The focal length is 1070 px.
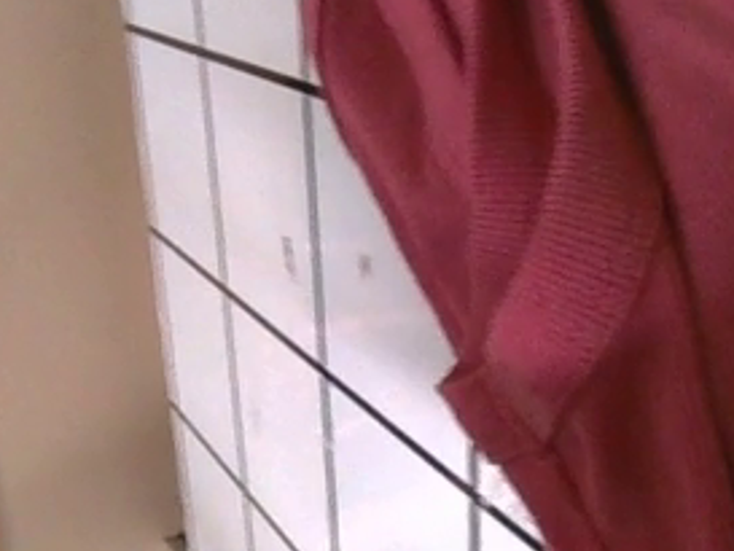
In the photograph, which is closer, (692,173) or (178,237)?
(692,173)

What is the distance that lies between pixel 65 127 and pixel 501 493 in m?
0.373

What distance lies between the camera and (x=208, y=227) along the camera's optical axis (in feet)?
1.541

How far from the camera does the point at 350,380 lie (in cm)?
36.0

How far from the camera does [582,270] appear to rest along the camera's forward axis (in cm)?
19.3

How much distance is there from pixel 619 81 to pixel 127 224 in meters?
0.447

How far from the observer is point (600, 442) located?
0.199 metres

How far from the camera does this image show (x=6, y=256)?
1.907 ft

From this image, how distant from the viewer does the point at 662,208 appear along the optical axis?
0.612 feet

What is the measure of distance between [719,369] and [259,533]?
0.346m

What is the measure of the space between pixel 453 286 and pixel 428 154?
0.110 feet

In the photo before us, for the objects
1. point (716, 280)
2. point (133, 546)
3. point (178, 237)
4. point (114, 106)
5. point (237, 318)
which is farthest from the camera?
point (133, 546)

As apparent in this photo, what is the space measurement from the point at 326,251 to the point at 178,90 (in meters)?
0.149

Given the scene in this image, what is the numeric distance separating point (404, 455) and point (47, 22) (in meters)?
0.333

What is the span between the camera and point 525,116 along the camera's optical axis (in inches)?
8.45

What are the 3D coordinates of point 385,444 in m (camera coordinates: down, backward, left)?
(0.055, -0.345, -0.007)

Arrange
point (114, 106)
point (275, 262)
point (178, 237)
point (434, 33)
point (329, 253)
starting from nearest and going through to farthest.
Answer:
point (434, 33) < point (329, 253) < point (275, 262) < point (178, 237) < point (114, 106)

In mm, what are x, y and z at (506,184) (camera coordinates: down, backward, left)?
(-19, -222, -30)

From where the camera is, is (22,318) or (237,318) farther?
(22,318)

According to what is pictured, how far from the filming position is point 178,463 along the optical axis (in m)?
0.661

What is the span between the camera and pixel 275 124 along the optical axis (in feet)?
1.236

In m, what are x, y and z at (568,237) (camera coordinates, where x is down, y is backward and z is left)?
(-0.007, -0.194, -0.037)

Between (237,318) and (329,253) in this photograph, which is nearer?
(329,253)
